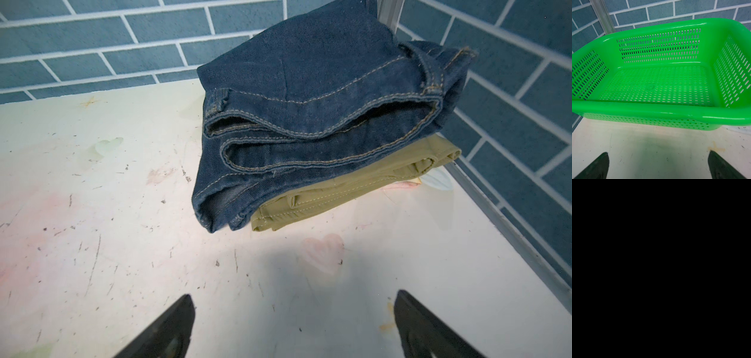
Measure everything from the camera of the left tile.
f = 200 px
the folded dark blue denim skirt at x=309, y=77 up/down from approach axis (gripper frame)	up 9 cm
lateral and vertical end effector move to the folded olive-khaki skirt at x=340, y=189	right 5 cm, up 0 cm
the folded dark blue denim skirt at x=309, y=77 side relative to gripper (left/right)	right
